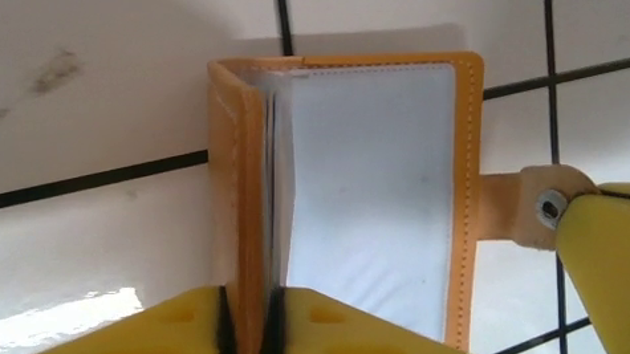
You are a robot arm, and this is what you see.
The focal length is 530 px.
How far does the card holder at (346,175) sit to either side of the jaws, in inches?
right: 1.1 in
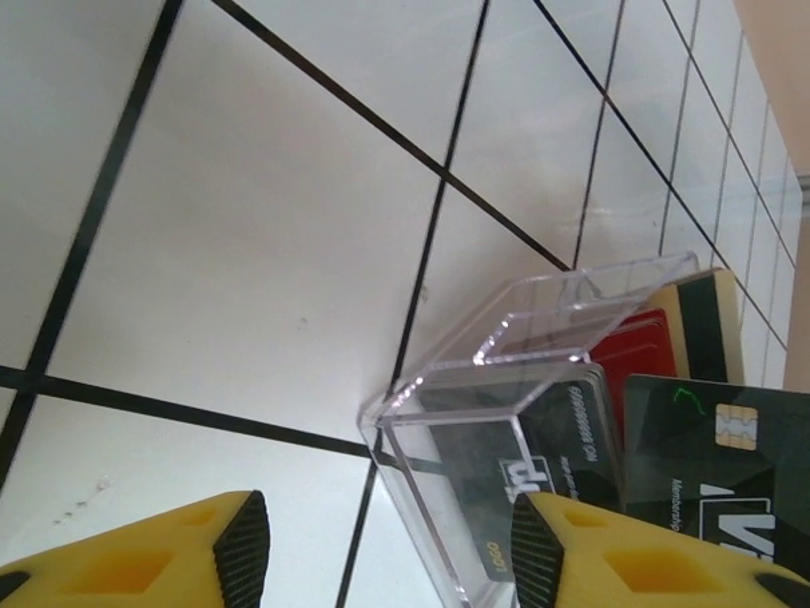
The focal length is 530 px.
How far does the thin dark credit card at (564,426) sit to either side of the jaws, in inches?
right: 2.0 in
